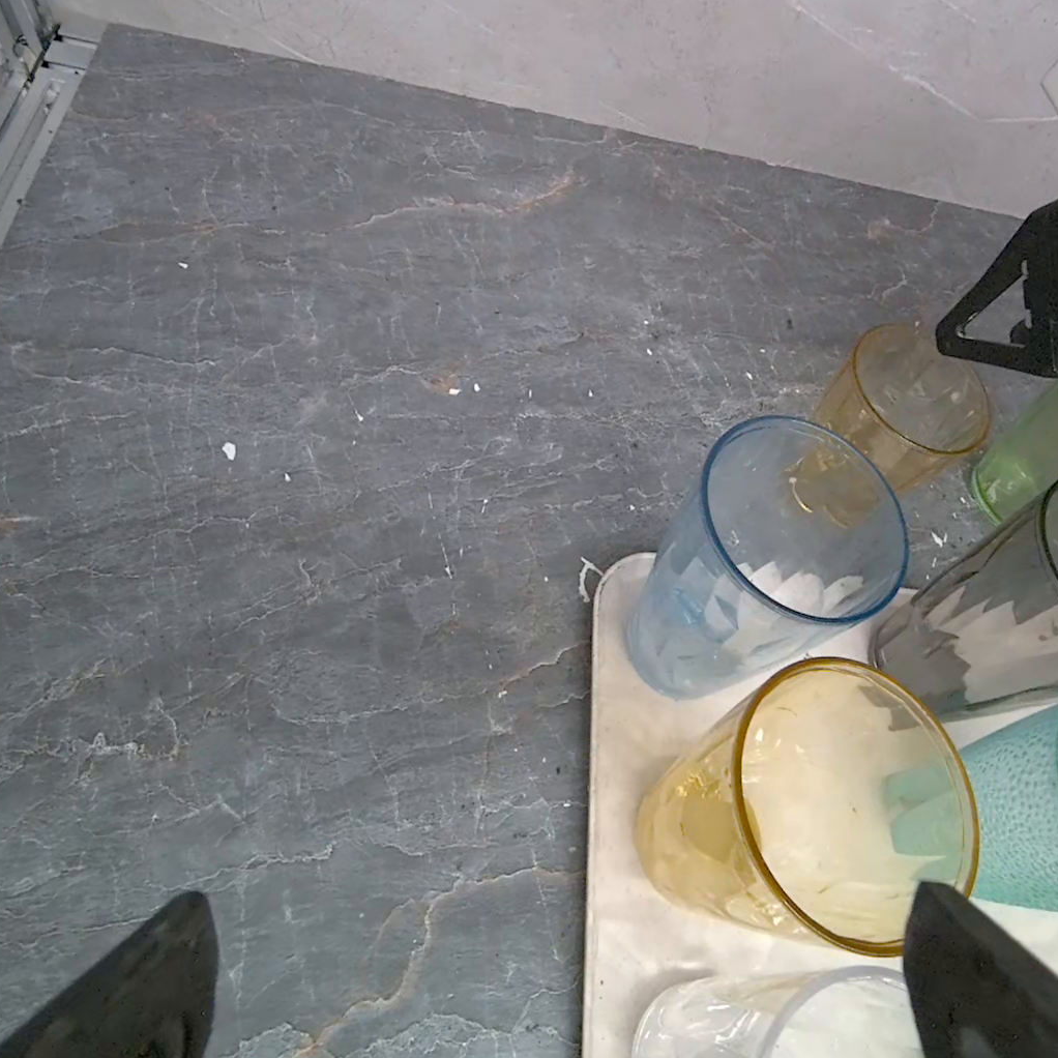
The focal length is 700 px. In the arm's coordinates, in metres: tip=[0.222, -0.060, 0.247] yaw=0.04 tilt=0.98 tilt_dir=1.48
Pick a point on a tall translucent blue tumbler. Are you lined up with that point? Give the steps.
Tall translucent blue tumbler: pixel (796, 499)
Where the gripper would land if it went straight down: (451, 947)
Error right in the image ≈ 0.130 m
Error up in the image ≈ 0.157 m
Image right, in the arm's axes = (cos(yaw), sin(yaw)) = (cos(0.04), sin(0.04)) = (0.999, 0.040)
Image up, in the arm's axes = (-sin(yaw), cos(yaw)) = (-0.040, 0.999)
Move = error right × image right + error up × image up = 0.130 × (0.999, 0.040) + 0.157 × (-0.040, 0.999) = (0.124, 0.162) m
Target = tip + move = (0.222, -0.060) + (0.124, 0.162) = (0.346, 0.102) m
Distance to move = √(0.124² + 0.162²) = 0.204 m
Lined up (within 0.02 m)? 0.204 ≥ 0.02, so no
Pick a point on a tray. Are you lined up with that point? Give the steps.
Tray: pixel (651, 943)
Where the gripper would land if it went straight down: (451, 947)
Error right in the image ≈ 0.090 m
Error up in the image ≈ 0.000 m
Image right, in the arm's axes = (cos(yaw), sin(yaw)) = (cos(0.04), sin(0.04)) = (0.999, 0.040)
Image up, in the arm's axes = (-sin(yaw), cos(yaw)) = (-0.040, 0.999)
Move = error right × image right + error up × image up = 0.090 × (0.999, 0.040) + 0.000 × (-0.040, 0.999) = (0.090, 0.004) m
Target = tip + move = (0.222, -0.060) + (0.090, 0.004) = (0.312, -0.056) m
Distance to move = √(0.090² + 0.004²) = 0.090 m
Lined up (within 0.02 m)? 0.090 ≥ 0.02, so no
